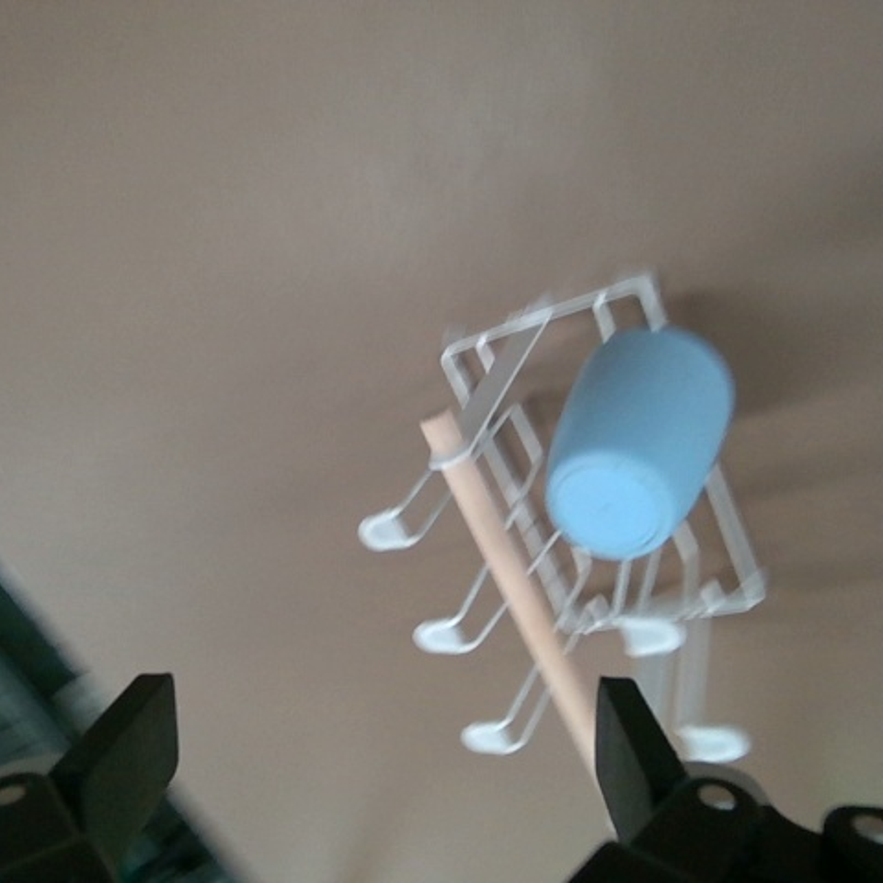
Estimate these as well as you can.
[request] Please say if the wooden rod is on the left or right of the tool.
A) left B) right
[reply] B)
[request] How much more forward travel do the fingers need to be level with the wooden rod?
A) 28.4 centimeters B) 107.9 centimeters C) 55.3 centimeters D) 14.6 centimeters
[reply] D)
